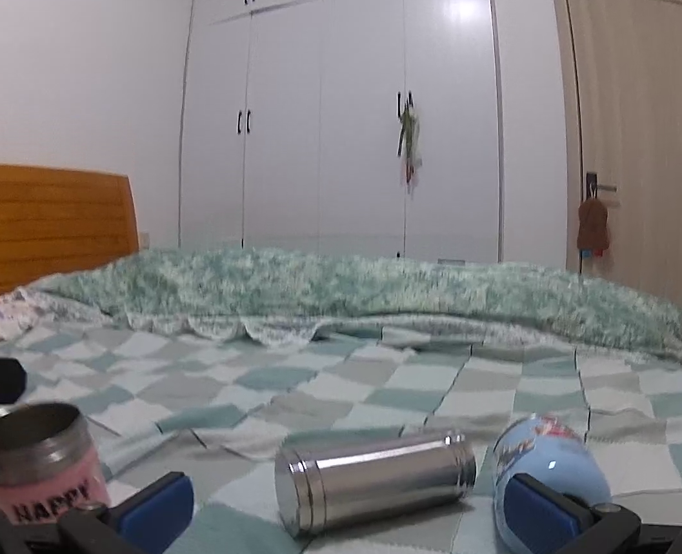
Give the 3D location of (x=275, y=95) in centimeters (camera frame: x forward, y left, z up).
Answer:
(237.6, 33.7, 96.1)

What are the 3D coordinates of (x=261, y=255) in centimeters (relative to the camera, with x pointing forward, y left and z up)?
(135.7, 22.4, 6.3)

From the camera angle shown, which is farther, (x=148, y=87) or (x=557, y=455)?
(x=148, y=87)

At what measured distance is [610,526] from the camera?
0.071 m

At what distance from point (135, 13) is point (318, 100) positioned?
3.733ft

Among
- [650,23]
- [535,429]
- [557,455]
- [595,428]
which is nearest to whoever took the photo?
[557,455]

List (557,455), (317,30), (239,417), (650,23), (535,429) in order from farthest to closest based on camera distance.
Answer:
(317,30)
(650,23)
(239,417)
(535,429)
(557,455)

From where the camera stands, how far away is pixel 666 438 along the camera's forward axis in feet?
1.328

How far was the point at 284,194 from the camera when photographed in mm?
2383

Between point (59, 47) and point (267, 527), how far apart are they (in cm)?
223.8

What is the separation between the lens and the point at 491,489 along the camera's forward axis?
37.2 cm

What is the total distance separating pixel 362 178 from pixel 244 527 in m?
2.043

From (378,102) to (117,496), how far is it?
2.145m

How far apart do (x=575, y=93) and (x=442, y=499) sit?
209.0 cm

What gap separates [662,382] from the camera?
0.602 meters

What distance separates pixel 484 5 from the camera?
198.9cm

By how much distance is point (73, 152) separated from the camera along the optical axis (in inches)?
74.28

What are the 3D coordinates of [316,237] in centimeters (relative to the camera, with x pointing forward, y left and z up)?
(233.3, 11.8, 19.2)

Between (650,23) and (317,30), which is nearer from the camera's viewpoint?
(650,23)

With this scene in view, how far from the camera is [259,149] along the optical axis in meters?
2.420

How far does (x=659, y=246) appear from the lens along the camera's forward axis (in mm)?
1780

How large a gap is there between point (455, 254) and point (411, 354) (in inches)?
52.75
